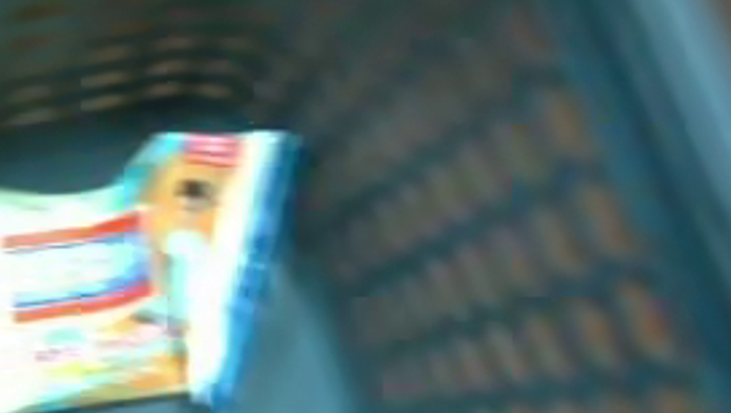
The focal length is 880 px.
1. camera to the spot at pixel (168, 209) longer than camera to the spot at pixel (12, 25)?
Yes.
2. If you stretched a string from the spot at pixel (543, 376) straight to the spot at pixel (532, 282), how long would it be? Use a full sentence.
The spot at pixel (532, 282) lies at a distance from the spot at pixel (543, 376) of about 36 millimeters.
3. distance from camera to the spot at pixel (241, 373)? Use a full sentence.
The depth of the spot at pixel (241, 373) is 456 millimeters.
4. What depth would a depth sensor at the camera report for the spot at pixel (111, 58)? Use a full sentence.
The spot at pixel (111, 58) is at a depth of 403 millimeters.
